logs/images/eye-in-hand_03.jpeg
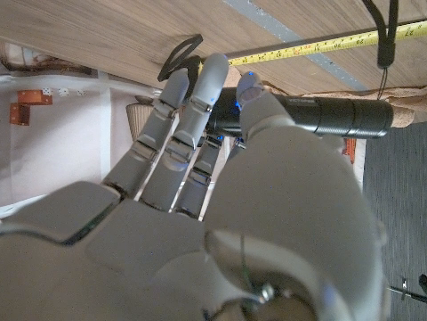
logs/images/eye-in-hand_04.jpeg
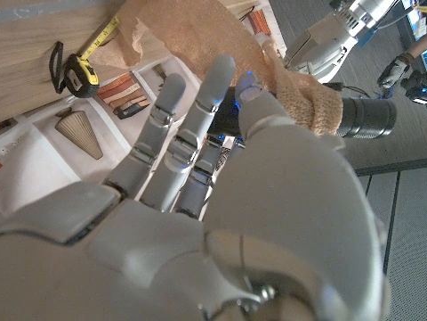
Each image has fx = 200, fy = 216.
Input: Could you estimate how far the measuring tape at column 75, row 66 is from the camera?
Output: 375 mm
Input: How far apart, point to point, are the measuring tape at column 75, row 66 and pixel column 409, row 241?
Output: 1906 mm
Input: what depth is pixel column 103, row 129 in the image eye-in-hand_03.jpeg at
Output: 376 mm
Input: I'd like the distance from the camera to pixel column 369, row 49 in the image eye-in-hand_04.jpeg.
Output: 1625 mm
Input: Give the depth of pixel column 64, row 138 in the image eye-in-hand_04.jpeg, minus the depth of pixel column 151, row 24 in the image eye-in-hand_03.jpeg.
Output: 197 mm
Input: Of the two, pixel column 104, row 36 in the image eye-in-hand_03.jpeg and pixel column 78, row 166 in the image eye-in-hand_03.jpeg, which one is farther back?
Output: pixel column 78, row 166 in the image eye-in-hand_03.jpeg
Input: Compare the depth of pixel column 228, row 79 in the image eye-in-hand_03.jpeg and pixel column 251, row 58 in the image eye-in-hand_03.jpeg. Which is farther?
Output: pixel column 228, row 79 in the image eye-in-hand_03.jpeg
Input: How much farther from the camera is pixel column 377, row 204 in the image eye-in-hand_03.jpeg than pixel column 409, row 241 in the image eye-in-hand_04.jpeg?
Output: 349 mm
